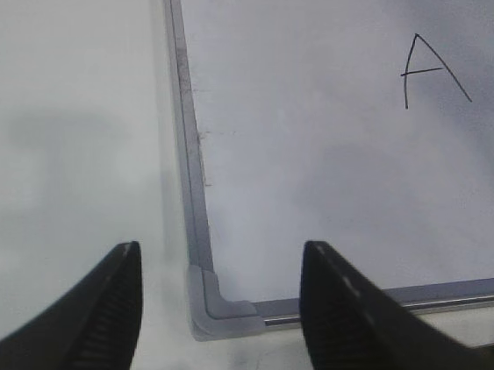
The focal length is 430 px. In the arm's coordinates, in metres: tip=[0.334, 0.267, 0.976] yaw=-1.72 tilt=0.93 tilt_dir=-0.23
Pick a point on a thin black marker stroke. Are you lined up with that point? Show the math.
Thin black marker stroke: pixel (417, 35)
Spot straight below the gripper: (188, 358)
Offset right in the image ≈ 0.219 m
Offset up in the image ≈ 0.302 m
Image right, in the arm's axes = (cos(yaw), sin(yaw)) = (cos(-1.72), sin(-1.72)) = (-0.149, -0.989)
Image up, in the arm's axes = (-sin(yaw), cos(yaw)) = (0.989, -0.149)
Move = offset right × image right + offset up × image up = 0.219 × (-0.149, -0.989) + 0.302 × (0.989, -0.149) = (0.266, -0.262) m
New position = tip + move = (0.334, 0.267) + (0.266, -0.262) = (0.600, 0.005) m
Distance to move = √(0.266² + (-0.262)²) = 0.373 m
Lined up (within 0.02 m)? 0.373 ≥ 0.02, so no
